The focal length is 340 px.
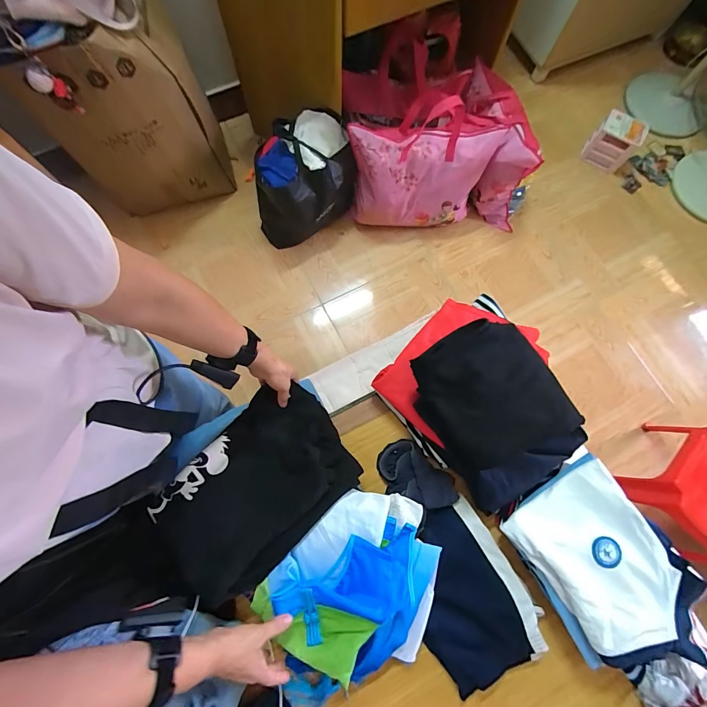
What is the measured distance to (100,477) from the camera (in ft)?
1.254

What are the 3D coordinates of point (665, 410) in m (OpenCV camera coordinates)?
(1.140, 0.208, 1.255)

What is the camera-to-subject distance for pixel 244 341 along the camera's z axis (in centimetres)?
51.3

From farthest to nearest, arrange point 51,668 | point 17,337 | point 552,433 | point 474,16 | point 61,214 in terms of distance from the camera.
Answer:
point 474,16
point 552,433
point 51,668
point 61,214
point 17,337

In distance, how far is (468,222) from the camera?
145.3 cm

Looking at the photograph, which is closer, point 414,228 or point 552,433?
point 552,433

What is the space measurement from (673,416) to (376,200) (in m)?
1.346

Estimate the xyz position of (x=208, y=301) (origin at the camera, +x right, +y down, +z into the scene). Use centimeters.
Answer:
(-18.4, -6.7, 43.8)

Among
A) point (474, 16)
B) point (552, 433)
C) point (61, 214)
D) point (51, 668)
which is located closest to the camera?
point (61, 214)

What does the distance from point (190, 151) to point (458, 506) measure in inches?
53.22

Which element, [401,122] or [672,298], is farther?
[672,298]

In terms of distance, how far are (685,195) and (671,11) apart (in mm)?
984

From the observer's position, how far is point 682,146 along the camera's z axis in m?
1.532

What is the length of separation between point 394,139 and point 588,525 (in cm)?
122.2

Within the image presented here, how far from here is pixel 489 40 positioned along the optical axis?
1.226 meters

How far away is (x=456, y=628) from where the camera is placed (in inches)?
23.21

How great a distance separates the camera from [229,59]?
1497mm

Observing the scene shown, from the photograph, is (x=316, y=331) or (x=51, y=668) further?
(x=316, y=331)

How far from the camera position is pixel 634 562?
1.832ft

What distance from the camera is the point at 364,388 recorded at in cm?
74.2

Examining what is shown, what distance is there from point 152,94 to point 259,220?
0.496 m

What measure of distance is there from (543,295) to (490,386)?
101.1 cm

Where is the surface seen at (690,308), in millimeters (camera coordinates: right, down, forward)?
(1378, -185, 1404)
